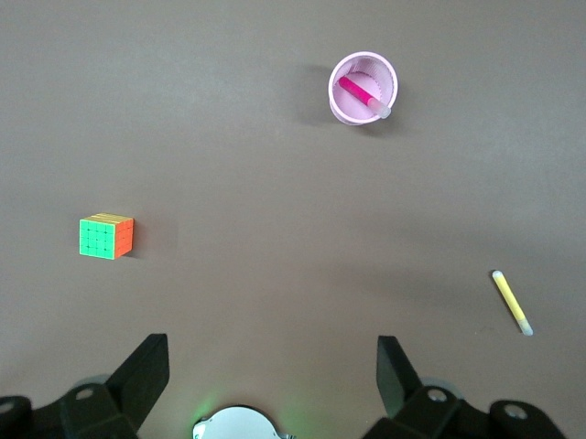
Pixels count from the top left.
* **the pink marker lateral offset:** Right 11.8 centimeters.
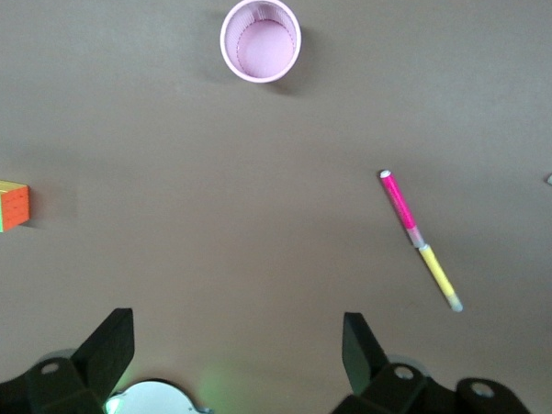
* **the pink marker lateral offset:** Right 19.6 centimeters.
